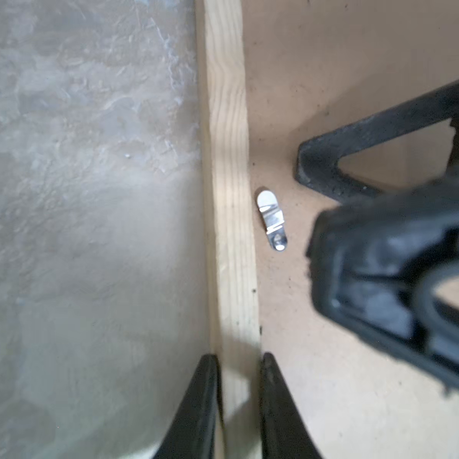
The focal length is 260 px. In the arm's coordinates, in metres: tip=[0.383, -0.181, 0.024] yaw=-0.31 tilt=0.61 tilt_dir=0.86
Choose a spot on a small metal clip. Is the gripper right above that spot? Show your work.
Small metal clip: at (272, 220)
Going straight down, the gripper lands at: (236, 371)
Gap right in the image ≈ 0.018 m
Gap up in the image ≈ 0.053 m
Image right, in the arm's axes = (cos(yaw), sin(yaw)) = (cos(-0.31), sin(-0.31)) = (0.952, -0.305)
Image up, in the arm's axes = (-sin(yaw), cos(yaw)) = (0.305, 0.952)
Move = gap right · image right + gap up · image up = 0.018 · (0.952, -0.305) + 0.053 · (0.305, 0.952) = (0.033, 0.045) m
New position = tip + move = (0.383, -0.181) + (0.033, 0.045) = (0.416, -0.136) m
Distance to move = √(0.033² + 0.045²) = 0.056 m
Lined up (within 0.02 m)? 0.056 ≥ 0.02, so no
